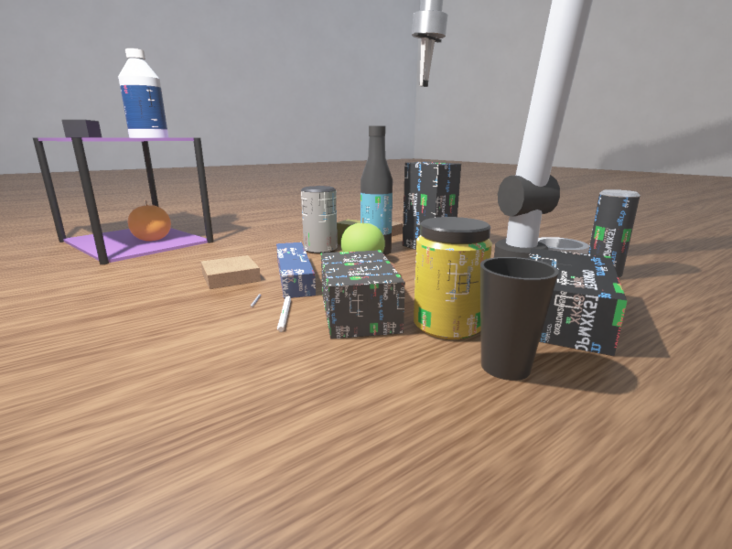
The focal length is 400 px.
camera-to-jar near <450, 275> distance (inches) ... 16.2
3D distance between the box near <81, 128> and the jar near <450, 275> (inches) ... 30.6
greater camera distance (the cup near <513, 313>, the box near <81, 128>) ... box
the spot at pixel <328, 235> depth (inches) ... 29.8
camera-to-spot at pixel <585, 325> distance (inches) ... 16.1
